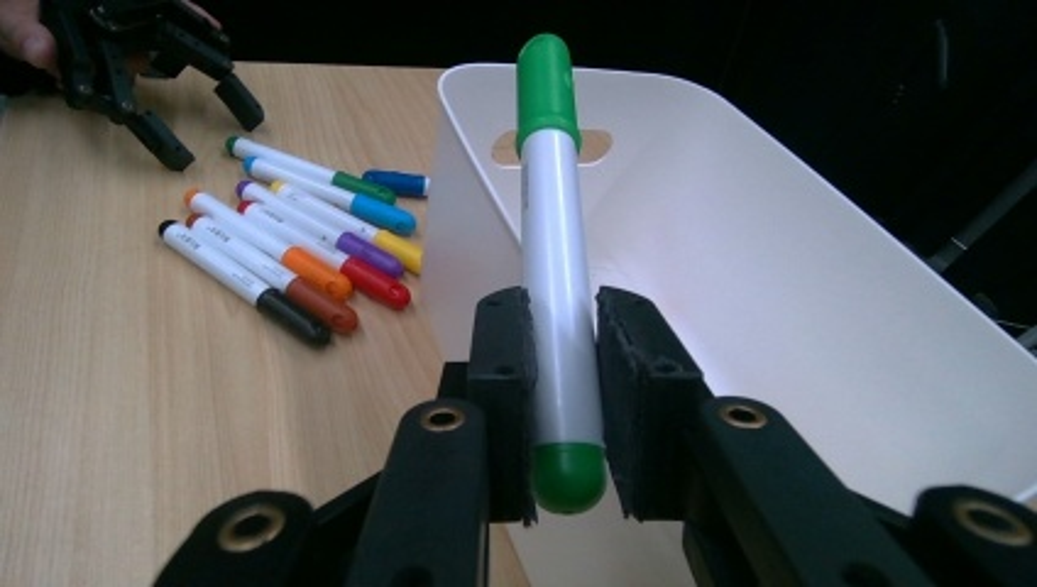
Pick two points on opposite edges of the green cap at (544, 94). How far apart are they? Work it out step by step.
Actual size ≈ 1.7 cm
Edges: (519, 94), (573, 94)
Size in the image = 573 − 519 = 54 px
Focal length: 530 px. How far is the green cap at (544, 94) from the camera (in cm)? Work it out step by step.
Depth = focal length × actual size ÷ size in the image = 530 × 1.7 ÷ 54 = 16.7 cm
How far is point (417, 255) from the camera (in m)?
0.356
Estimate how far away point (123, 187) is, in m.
0.354
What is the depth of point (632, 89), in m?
0.309
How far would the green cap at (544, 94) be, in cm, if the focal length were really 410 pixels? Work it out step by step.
Depth = focal length × actual size ÷ size in the image = 410 × 1.7 ÷ 54 = 12.9 cm
